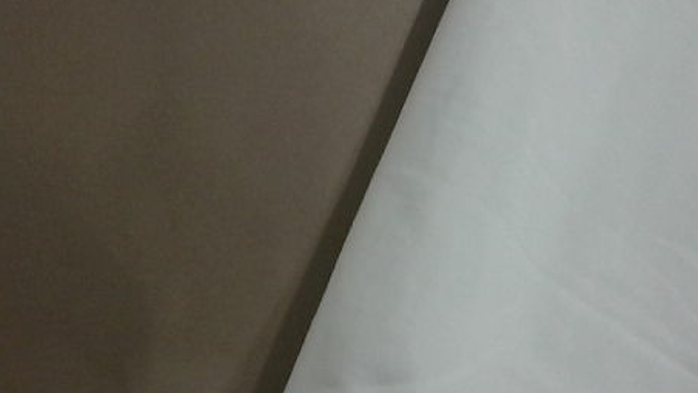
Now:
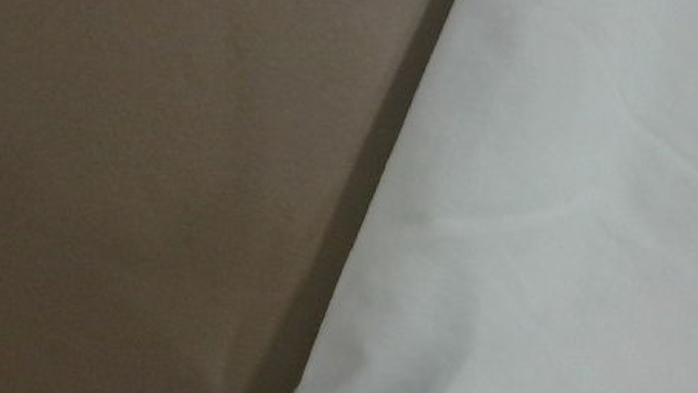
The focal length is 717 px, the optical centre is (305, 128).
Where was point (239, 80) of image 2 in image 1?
[178, 176]
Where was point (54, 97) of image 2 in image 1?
[0, 198]
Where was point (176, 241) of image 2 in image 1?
[115, 331]
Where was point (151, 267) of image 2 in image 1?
[91, 356]
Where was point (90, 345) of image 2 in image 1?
out of view
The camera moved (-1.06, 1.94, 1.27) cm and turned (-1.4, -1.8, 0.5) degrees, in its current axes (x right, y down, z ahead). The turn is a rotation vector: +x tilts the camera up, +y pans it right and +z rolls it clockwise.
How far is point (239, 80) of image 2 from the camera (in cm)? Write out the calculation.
Match in image 1: (178, 176)
Lens distortion: small
Without the rotation = (178, 176) rotated by (1.4, 1.8, -0.5) degrees = (202, 159)
Parallax in y = 159 - 80 = 79 px
Pixels from centre = 159 - 128 = 31 px
Depth = (focal length * move down - pixels from centre * move ahead) / parallax = (717 * 1.94 - 31 * 1.27) / 79 = (1390.98 - 39.37) / 79 = 1351.61 / 79 = 17.1 cm
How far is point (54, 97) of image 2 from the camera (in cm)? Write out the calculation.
Match in image 1: (0, 198)
Lens distortion: small
Without the rotation = (0, 198) rotated by (1.4, 1.8, -0.5) degrees = (27, 182)
Parallax in y = 182 - 97 = 85 px
Pixels from centre = 182 - 128 = 54 px
Depth = (focal length * move down - pixels from centre * move ahead) / parallax = (717 * 1.94 - 54 * 1.27) / 85 = (1390.98 - 68.58) / 85 = 1322.4 / 85 = 15.6 cm
